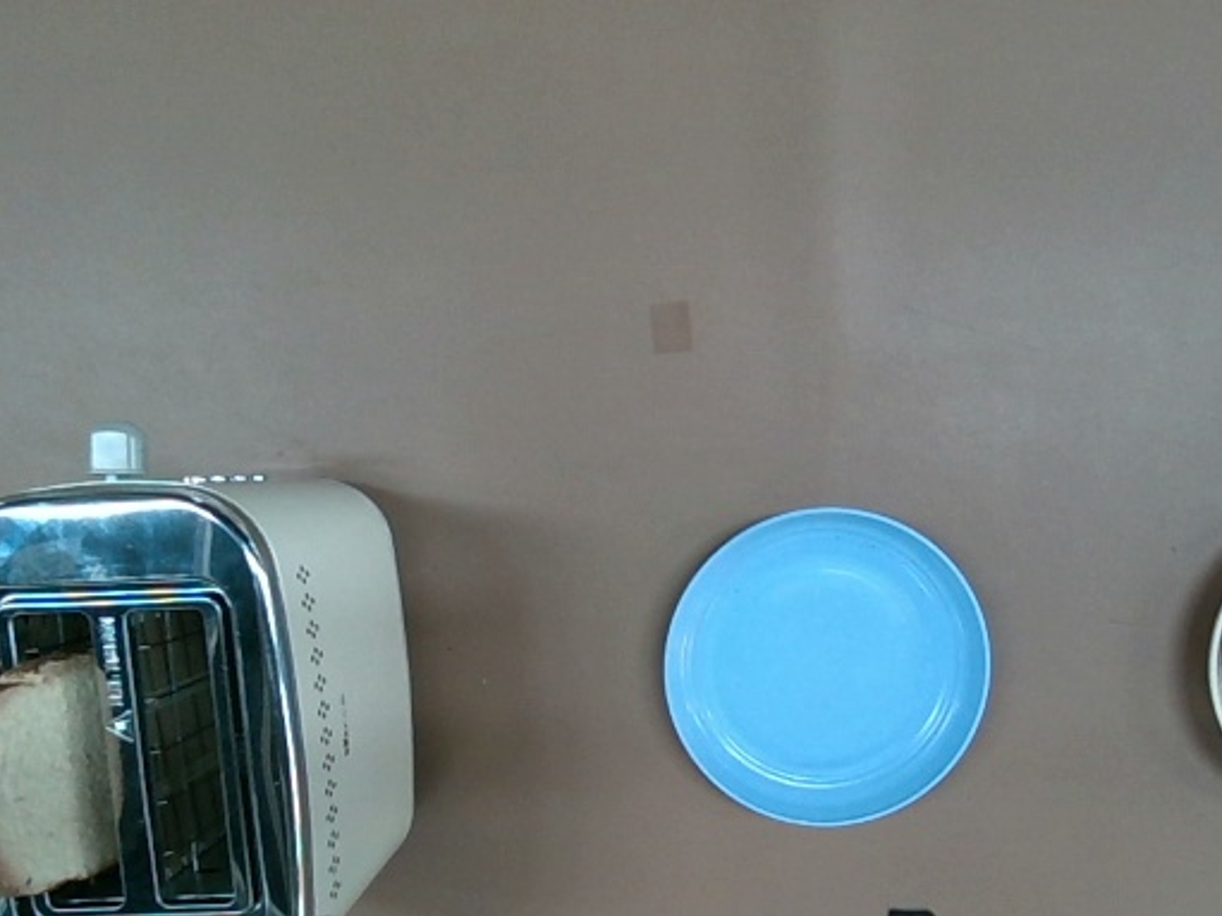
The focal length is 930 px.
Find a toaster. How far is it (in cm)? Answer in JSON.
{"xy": [230, 599], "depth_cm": 40.4}
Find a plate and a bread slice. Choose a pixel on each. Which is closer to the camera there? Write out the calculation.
Plate: at (826, 651), depth: about 57.9 cm
Bread slice: at (25, 752), depth: about 39.3 cm
Comparison: 39.3 < 57.9
Closer: bread slice
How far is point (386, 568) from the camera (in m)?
0.551
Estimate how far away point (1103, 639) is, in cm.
58.1
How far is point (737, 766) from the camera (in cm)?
58.3
